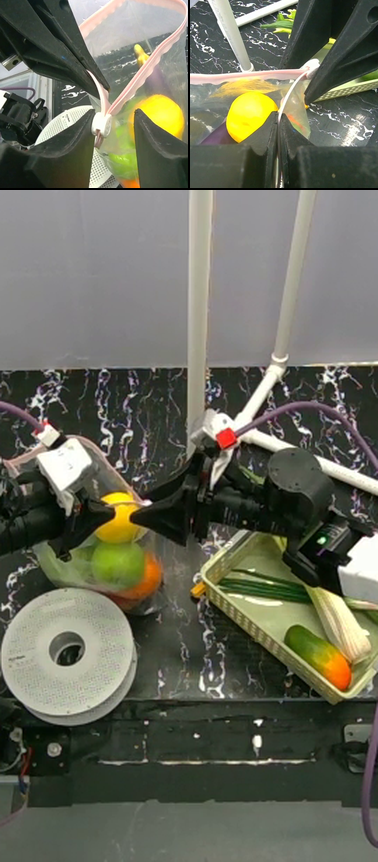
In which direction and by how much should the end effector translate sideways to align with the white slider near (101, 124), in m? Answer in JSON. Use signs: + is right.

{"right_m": -0.008}

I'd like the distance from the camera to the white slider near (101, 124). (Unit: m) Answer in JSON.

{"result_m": 0.125}

